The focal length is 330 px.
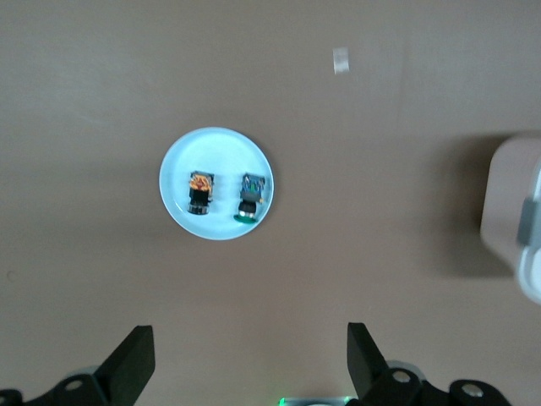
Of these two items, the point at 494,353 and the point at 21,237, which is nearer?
the point at 21,237

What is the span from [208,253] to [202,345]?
0.197 m

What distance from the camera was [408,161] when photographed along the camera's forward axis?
0.531 m

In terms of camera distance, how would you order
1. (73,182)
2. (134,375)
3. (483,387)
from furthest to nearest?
(73,182) > (134,375) > (483,387)

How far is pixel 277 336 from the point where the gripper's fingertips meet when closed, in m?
0.499

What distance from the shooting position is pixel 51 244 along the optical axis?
1.889 feet

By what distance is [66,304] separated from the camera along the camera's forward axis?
24.02 inches

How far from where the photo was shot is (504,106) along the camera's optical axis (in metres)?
0.505

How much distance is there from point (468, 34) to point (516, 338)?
0.559 metres

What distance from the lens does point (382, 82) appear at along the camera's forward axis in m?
0.497

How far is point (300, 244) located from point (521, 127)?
399 millimetres

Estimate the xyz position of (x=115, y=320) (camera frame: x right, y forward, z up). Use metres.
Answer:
(-0.301, 0.620, -0.218)

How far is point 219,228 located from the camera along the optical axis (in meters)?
0.560

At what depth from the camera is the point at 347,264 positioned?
58.3 centimetres

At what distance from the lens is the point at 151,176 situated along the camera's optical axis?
1.772 feet

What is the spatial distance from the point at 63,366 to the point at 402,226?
710mm

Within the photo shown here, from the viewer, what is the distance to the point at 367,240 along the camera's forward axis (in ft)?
1.871

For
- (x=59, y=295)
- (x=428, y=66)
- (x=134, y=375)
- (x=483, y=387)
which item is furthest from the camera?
(x=59, y=295)

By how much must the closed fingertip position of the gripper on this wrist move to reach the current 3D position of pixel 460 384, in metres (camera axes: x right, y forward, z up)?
(0.067, -0.065, 0.008)

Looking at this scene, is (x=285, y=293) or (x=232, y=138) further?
(x=285, y=293)

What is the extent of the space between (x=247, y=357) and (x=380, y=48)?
59.3 centimetres

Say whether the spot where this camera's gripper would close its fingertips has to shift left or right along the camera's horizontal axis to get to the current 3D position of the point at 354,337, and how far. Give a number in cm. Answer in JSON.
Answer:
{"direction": "right", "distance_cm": 4.4}

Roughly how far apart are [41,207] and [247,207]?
35.7cm

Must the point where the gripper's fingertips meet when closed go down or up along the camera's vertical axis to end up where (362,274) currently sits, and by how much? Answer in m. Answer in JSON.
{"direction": "down", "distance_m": 0.060}

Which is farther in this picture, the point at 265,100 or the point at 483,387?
the point at 265,100

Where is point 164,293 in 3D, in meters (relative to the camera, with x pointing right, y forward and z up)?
(-0.201, 0.603, -0.161)

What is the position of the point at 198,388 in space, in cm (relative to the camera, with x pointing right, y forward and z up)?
(-15.3, 66.4, -37.2)
